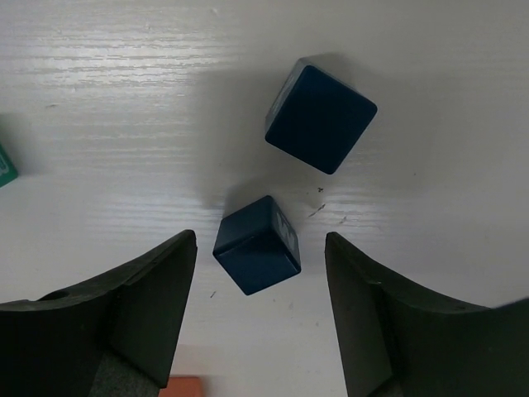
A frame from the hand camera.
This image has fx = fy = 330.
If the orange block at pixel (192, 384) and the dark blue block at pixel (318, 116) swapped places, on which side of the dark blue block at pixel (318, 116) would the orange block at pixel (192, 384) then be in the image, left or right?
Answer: Right
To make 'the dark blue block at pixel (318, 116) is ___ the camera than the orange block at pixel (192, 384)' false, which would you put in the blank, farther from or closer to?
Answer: Farther from
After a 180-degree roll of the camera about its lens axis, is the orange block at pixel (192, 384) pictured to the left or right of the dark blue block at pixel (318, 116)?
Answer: Right
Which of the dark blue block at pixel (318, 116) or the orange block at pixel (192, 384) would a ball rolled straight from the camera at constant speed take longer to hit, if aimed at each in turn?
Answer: The orange block
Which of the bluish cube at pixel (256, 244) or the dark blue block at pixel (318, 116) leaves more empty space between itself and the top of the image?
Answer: The bluish cube
